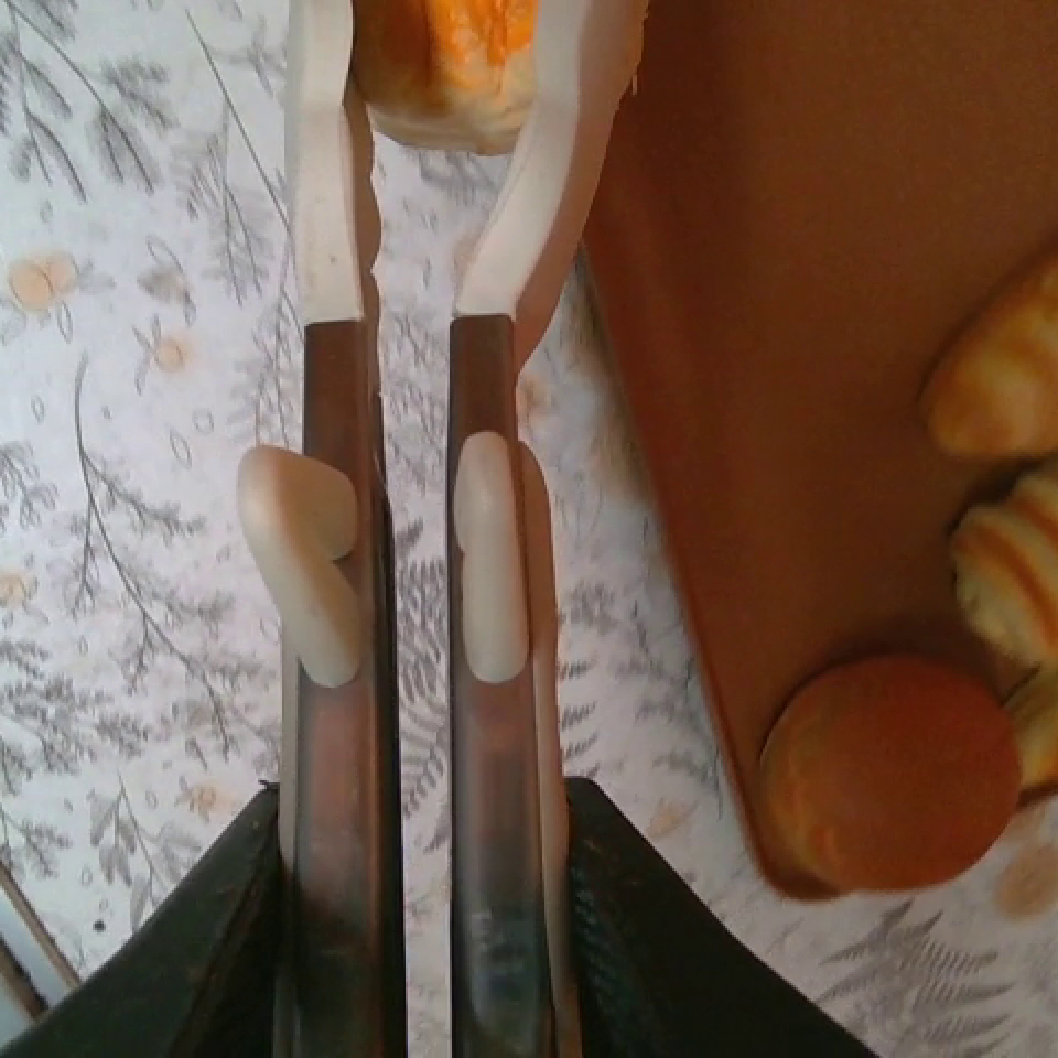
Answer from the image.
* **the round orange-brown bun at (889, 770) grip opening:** 8.8 centimetres
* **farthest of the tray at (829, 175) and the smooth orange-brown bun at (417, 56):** the tray
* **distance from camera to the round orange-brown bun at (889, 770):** 29.2 centimetres
